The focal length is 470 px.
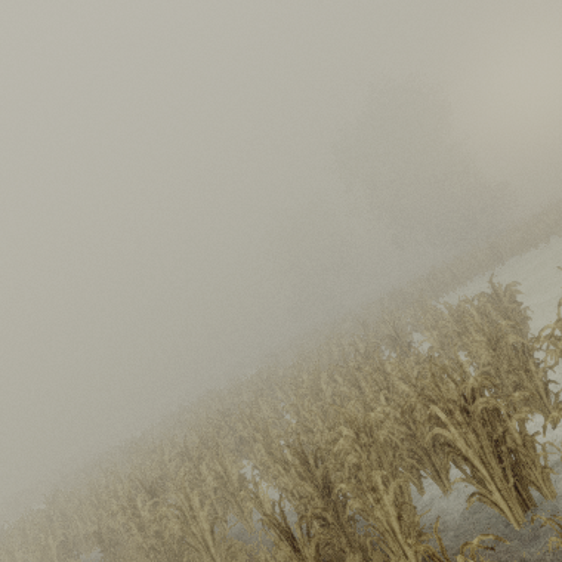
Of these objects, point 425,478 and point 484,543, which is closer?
point 484,543

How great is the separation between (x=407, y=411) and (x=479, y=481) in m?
1.48

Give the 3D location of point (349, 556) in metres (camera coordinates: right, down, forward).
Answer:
(0.93, 3.83, 6.73)

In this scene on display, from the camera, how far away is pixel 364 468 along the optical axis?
5.98 m

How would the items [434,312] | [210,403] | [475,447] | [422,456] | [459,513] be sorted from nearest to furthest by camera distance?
[475,447]
[459,513]
[422,456]
[434,312]
[210,403]

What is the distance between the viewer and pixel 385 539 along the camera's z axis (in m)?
5.93

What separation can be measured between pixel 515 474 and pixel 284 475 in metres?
3.86

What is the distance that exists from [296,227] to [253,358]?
19.0 metres

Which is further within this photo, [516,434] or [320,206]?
[320,206]

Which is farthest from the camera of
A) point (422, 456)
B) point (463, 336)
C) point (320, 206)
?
point (320, 206)

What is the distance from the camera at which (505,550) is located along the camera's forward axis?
576 centimetres

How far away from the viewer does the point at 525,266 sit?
25.9m

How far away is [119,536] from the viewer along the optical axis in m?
12.9

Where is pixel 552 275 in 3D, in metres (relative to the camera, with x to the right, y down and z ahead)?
(11.02, -0.22, 20.26)

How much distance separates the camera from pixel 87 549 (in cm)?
1509

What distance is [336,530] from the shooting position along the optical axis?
6.88 metres

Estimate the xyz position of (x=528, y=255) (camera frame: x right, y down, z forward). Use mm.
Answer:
(14638, -1559, 29367)

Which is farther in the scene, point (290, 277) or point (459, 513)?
point (290, 277)
